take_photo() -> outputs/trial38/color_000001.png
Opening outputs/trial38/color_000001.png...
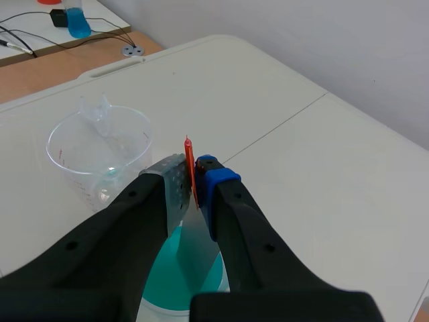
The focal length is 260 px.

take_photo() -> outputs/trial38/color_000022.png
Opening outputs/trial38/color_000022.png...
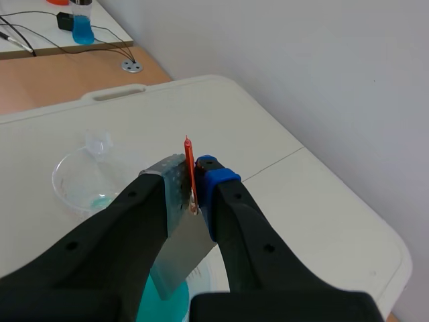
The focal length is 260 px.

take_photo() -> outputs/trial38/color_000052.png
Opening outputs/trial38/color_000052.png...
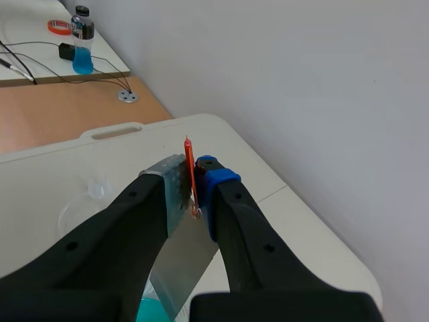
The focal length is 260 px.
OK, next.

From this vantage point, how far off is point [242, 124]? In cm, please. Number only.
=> 74
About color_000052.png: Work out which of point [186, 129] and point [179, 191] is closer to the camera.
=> point [179, 191]
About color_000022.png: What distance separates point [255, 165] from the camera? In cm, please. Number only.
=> 48
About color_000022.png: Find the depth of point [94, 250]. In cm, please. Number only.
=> 6
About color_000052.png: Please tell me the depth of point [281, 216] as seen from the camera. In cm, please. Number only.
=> 53
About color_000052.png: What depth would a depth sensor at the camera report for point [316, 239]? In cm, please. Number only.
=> 52
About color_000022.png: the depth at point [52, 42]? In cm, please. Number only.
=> 86
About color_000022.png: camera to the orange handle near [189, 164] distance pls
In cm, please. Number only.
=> 13
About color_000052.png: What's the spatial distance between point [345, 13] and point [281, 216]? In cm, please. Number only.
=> 40
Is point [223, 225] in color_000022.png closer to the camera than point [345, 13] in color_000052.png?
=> Yes
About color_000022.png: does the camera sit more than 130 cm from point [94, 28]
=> No
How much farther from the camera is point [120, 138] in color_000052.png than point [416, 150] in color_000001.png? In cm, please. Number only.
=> 11
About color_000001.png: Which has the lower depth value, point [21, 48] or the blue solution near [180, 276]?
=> blue solution near [180, 276]
